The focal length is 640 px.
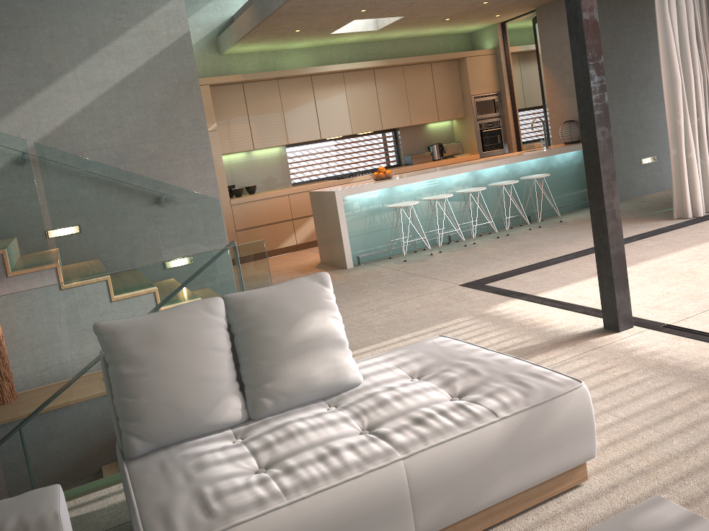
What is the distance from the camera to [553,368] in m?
3.56

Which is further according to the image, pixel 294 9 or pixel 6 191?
pixel 294 9

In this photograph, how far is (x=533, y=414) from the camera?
2.26 meters

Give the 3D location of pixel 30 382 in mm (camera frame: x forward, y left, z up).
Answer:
(2828, 1420, -511)

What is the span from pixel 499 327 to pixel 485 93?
6803 mm

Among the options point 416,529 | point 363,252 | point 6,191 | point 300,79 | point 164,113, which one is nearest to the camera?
point 416,529

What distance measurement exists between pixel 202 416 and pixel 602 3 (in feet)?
27.4

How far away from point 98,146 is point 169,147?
0.67 m

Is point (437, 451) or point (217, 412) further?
point (217, 412)

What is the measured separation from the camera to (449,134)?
10.8 meters

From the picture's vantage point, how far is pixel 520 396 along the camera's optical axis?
2.31 meters

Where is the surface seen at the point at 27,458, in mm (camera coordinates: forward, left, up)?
(2860, 1438, -846)

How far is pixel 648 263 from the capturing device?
5.48 meters

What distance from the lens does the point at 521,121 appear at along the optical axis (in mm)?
11570

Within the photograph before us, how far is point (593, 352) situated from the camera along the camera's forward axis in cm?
368

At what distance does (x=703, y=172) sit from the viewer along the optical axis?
7.04 metres

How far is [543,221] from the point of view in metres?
8.29

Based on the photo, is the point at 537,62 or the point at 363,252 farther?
the point at 537,62

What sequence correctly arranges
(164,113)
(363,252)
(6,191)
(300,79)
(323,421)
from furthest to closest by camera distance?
(300,79) > (363,252) > (164,113) > (6,191) > (323,421)

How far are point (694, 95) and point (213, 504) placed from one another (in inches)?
271

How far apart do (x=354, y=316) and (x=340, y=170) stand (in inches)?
207

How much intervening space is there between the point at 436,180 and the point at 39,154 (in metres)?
4.64

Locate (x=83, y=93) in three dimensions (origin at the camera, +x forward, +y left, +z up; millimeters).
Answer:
(5881, 2555, 1619)
